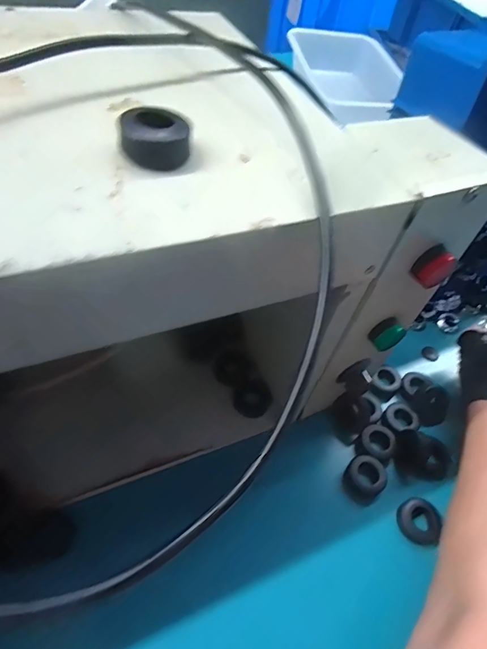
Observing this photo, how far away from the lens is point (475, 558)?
26.6cm

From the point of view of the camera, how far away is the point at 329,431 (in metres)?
0.440

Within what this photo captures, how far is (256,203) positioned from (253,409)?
0.884ft

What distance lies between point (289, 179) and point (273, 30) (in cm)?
153.4

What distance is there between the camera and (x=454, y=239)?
0.290 m

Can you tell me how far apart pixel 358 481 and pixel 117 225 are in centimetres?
34.4

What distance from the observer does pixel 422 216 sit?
0.245 metres

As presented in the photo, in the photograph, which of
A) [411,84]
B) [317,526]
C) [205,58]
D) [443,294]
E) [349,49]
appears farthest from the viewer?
[349,49]

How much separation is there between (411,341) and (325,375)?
0.721 feet

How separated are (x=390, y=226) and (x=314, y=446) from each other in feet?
0.861

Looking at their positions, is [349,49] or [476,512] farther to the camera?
[349,49]

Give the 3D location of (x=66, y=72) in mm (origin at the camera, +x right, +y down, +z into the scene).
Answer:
(-105, -150, 246)

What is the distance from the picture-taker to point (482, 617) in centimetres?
23.4

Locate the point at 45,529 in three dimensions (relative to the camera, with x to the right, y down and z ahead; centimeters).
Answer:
(-16.6, 17.2, 34.8)

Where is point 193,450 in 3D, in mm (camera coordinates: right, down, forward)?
(-48, 122, 400)

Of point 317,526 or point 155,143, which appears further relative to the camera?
point 317,526

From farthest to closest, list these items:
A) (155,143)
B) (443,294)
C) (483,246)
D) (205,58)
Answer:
1. (483,246)
2. (443,294)
3. (205,58)
4. (155,143)

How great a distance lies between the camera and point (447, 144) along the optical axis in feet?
0.920

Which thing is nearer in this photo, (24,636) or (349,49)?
(24,636)

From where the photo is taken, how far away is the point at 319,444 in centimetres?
43.2

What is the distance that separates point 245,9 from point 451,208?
45.2cm

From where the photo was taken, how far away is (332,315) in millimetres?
296

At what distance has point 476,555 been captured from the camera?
0.267 metres
